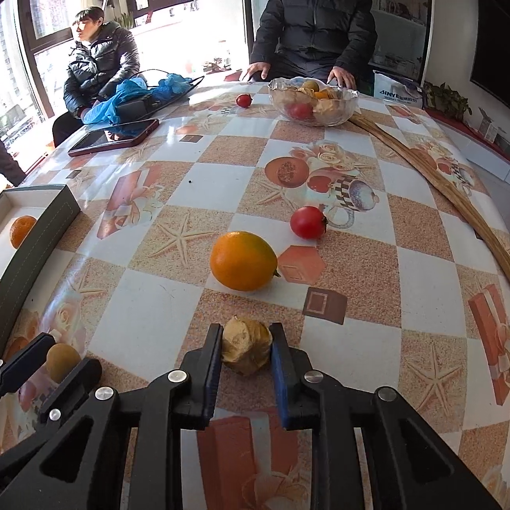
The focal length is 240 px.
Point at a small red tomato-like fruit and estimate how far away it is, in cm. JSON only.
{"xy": [308, 223], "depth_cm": 15.1}
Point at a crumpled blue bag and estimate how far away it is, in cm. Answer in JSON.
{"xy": [134, 96], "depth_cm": 31.4}
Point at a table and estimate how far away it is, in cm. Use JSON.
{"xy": [436, 275], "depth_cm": 14.1}
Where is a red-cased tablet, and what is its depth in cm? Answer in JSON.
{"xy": [114, 137], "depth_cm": 28.8}
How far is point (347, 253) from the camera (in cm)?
15.6
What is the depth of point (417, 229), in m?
0.165
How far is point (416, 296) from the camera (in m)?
0.134
